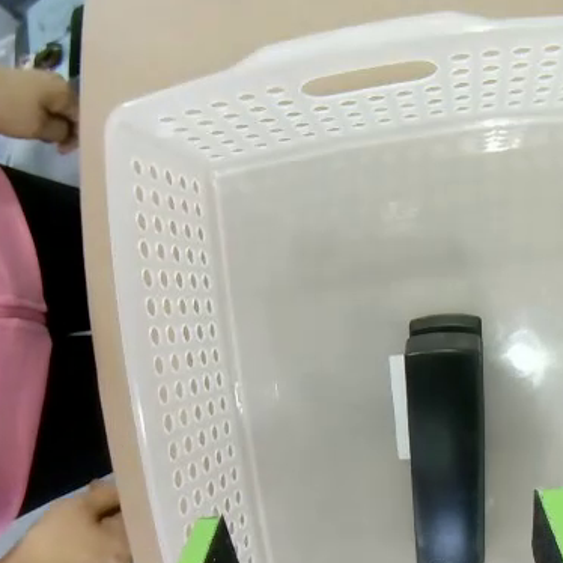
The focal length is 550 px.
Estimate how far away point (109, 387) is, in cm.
29.0
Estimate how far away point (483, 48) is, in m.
0.175
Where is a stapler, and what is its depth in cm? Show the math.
Location: (443, 453)
Endpoints: (410, 452), (484, 450)
Span in pixels = sqrt((484 - 410)**2 + (452 - 450)**2) = 74 px
Physical span ~ 2.8 cm
Distance from the camera = focal length * physical span / span in pixels = 550 * 2.8 / 74 = 20.8 cm
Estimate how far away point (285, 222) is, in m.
0.259
